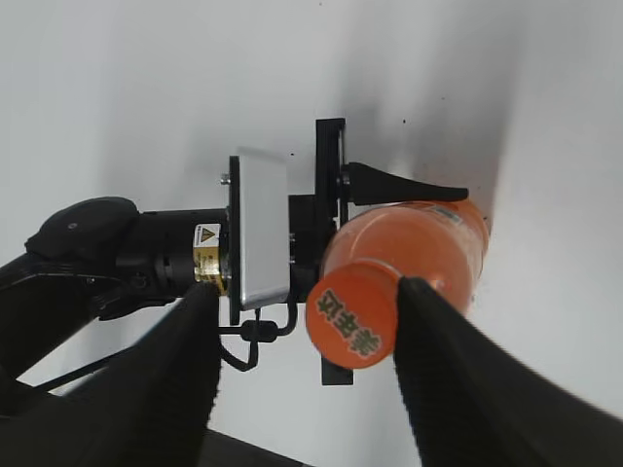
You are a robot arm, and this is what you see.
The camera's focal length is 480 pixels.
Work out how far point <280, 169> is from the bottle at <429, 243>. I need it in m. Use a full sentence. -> A string stretched from point <280, 169> to the bottle at <429, 243> would measure 0.07 m.
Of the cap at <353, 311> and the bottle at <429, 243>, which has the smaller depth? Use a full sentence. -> Of the cap at <353, 311> and the bottle at <429, 243>, the lower depth value goes to the cap.
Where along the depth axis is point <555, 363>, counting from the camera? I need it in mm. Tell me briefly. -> The camera is separated from point <555, 363> by 333 mm.
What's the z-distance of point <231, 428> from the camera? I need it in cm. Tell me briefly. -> The z-distance from the camera to point <231, 428> is 45 cm.
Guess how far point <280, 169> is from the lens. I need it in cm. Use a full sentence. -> From the viewpoint of this photo, point <280, 169> is 21 cm away.
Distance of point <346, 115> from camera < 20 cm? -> No
